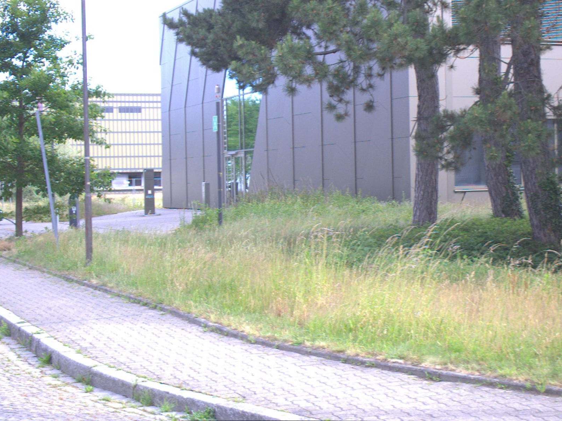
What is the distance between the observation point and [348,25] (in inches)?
743

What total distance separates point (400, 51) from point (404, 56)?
0.59 ft

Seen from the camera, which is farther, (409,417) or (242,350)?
(242,350)

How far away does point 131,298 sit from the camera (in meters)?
15.1

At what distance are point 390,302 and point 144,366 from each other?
7.43ft

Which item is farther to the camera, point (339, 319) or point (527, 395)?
point (339, 319)

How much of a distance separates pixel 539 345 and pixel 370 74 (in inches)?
454

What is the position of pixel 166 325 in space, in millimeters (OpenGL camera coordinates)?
(-1182, -1176, -12412)

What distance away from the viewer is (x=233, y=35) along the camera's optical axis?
70.2 feet

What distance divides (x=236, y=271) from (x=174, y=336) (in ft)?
13.0

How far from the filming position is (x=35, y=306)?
14.9 meters

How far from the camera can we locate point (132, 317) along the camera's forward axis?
1314 centimetres

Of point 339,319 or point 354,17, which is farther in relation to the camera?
point 354,17

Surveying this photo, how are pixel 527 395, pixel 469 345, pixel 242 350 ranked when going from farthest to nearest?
pixel 242 350 → pixel 469 345 → pixel 527 395

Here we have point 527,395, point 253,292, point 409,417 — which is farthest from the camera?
point 253,292

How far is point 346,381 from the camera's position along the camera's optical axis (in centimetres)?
912

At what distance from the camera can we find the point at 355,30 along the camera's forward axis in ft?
63.2

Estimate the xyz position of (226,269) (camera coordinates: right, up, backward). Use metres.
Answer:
(-0.75, -0.81, -16.52)

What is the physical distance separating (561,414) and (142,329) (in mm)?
5342

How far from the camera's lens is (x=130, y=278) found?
1668cm

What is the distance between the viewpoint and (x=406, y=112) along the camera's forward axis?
37.6 m

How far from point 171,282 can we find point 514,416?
800cm

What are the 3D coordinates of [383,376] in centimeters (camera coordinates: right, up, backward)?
(79, -128, -929)
